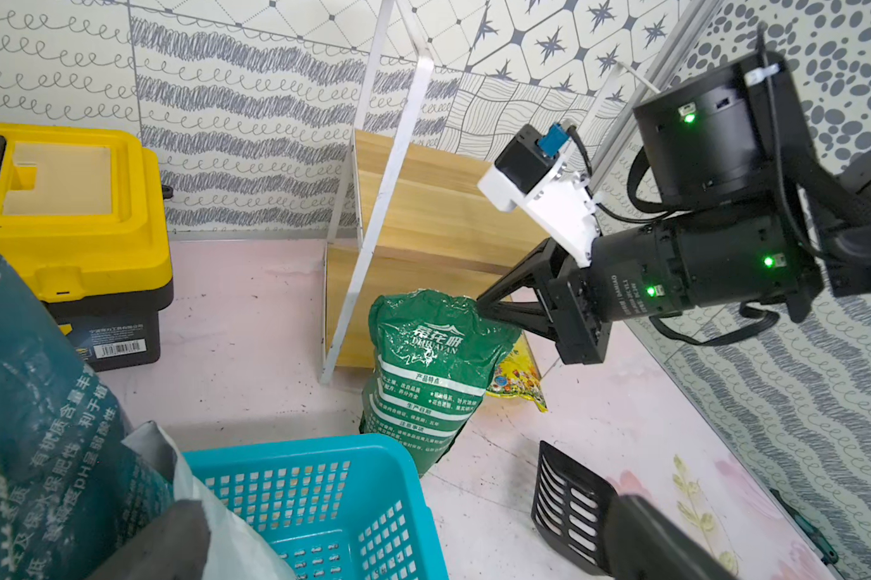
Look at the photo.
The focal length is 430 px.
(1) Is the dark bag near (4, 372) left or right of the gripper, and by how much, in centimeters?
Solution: Left by 13.7 cm
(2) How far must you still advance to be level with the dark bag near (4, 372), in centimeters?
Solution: 5.4 cm
